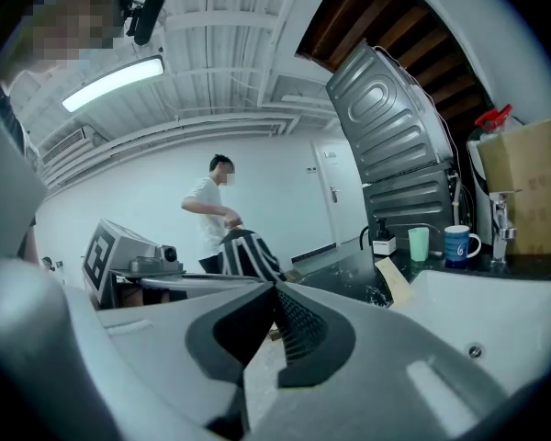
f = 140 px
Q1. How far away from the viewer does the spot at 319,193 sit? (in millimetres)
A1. 2330mm.

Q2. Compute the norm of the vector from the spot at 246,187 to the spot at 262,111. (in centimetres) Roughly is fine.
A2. 117cm.

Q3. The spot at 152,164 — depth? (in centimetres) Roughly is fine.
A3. 163cm.

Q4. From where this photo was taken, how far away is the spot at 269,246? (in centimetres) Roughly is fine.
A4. 206cm.

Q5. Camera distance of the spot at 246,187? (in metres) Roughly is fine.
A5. 2.01m.

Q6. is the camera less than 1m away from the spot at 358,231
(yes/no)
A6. No.

